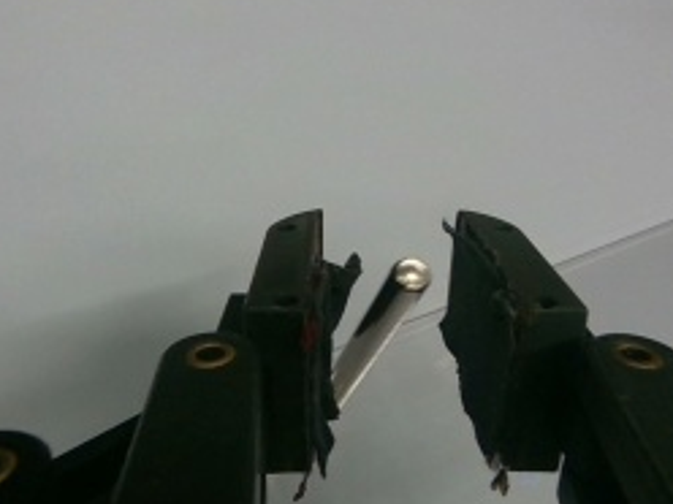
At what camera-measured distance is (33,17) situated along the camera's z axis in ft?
0.634

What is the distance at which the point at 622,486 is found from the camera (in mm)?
61

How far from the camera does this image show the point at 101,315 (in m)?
0.143

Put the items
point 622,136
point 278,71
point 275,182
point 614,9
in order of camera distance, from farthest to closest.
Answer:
point 614,9, point 622,136, point 278,71, point 275,182

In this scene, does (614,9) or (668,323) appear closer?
(668,323)

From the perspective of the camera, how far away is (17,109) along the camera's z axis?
0.171m

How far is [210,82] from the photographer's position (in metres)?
0.200

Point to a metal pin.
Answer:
(381, 318)

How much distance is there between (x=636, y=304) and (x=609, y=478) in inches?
5.83

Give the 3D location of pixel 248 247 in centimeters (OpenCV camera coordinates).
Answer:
(-2.5, -0.1, 16.6)

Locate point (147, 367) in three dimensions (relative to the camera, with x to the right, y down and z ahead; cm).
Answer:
(-4.5, 2.7, 13.9)

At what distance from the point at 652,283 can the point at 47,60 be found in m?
0.214

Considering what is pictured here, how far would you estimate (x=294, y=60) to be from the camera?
219 millimetres

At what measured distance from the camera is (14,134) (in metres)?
0.166

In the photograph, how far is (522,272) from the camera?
0.273 feet

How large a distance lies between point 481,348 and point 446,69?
7.19 inches

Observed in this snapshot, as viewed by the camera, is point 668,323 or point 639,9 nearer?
point 668,323

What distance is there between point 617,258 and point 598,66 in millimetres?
119
